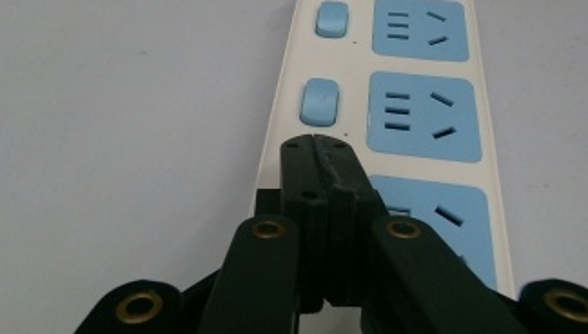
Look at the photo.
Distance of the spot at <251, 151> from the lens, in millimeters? roughly 158 millimeters
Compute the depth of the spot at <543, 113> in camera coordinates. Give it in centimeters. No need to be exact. roughly 17 centimeters
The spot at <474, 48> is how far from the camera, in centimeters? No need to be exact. roughly 14 centimeters
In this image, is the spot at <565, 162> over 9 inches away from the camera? no
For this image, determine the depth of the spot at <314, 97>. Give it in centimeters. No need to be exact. roughly 13 centimeters
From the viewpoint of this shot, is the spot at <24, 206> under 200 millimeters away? yes
